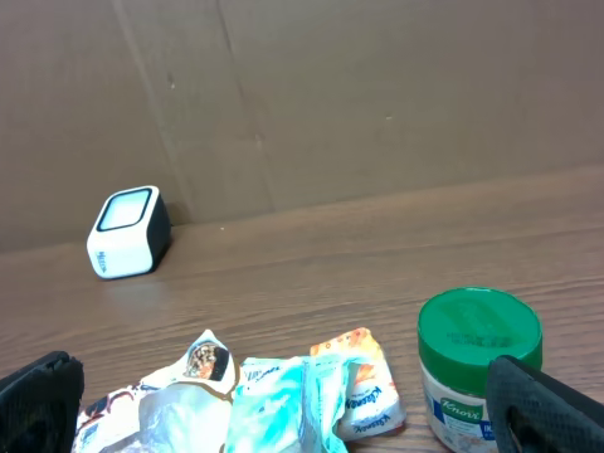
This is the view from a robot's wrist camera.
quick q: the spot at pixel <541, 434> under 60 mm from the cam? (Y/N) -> N
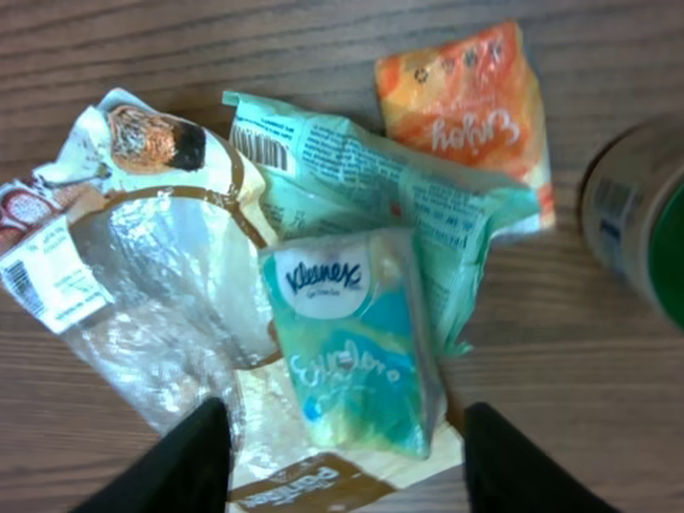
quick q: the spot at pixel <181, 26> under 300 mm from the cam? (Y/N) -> Y
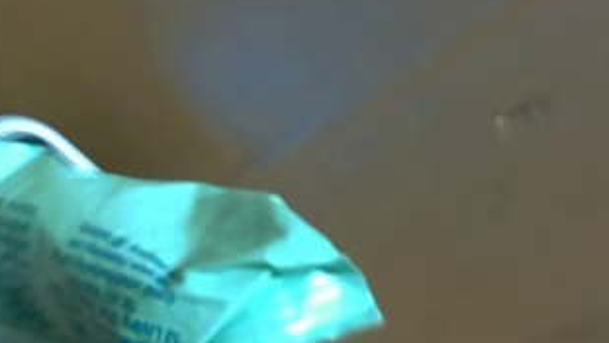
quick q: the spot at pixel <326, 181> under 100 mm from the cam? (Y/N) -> N
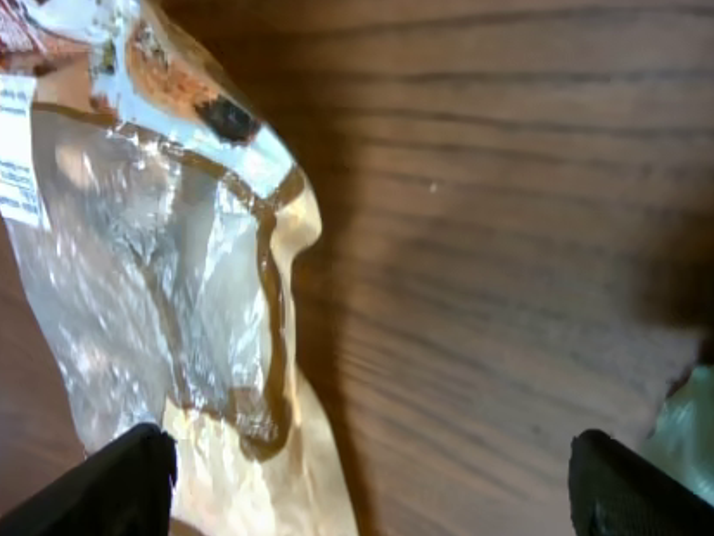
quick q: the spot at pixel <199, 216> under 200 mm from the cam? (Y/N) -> Y
